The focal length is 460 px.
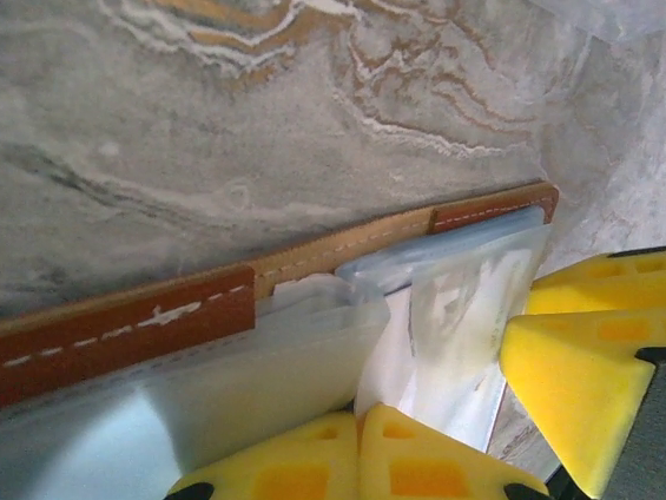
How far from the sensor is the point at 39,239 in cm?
4.8

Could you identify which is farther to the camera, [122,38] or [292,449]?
[292,449]

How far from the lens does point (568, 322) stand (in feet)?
0.349

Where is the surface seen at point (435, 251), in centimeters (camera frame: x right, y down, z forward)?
(2.0, 0.0, 8.8)

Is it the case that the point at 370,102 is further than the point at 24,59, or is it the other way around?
the point at 370,102

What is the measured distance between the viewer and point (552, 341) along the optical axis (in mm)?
102

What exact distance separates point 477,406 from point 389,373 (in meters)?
0.051

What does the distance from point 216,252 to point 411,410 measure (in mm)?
61

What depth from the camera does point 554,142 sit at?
0.398 ft

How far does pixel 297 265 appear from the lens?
0.071m

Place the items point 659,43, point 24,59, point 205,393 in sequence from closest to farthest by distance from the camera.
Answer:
1. point 24,59
2. point 205,393
3. point 659,43

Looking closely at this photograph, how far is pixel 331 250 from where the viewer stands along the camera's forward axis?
0.076m

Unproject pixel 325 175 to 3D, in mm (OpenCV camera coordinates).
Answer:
(-1, -11, 71)

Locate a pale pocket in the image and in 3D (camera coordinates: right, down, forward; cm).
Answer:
[311,368], at (-0.3, 1.9, 7.4)

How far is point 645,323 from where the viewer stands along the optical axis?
98 millimetres

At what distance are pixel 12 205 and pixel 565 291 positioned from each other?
0.418 ft

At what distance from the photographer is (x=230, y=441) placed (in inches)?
2.72

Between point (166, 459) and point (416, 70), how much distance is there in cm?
6.9
